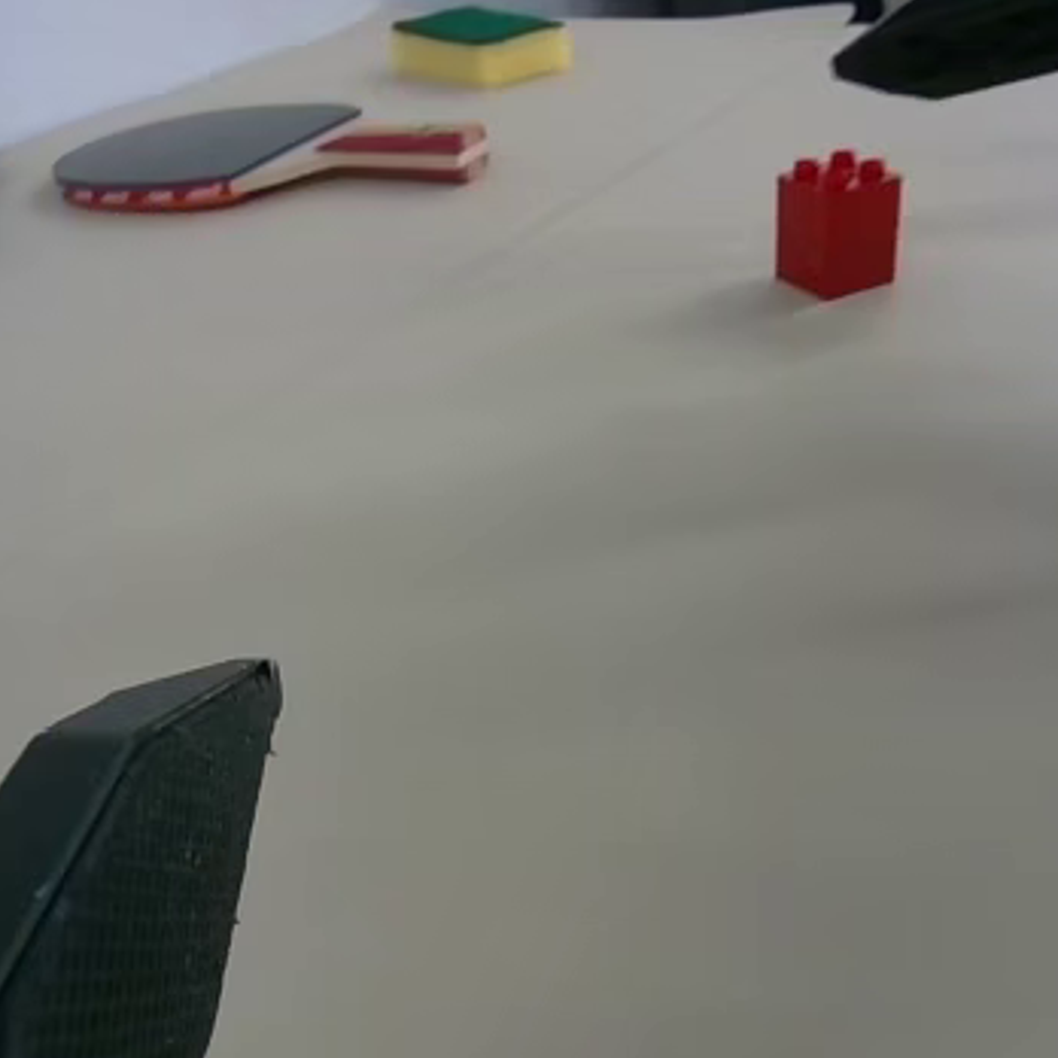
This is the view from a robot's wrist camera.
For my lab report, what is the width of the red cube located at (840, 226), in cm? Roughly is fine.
I'd put it at 4 cm.

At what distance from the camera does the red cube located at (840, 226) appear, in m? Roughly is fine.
That's 0.41 m.

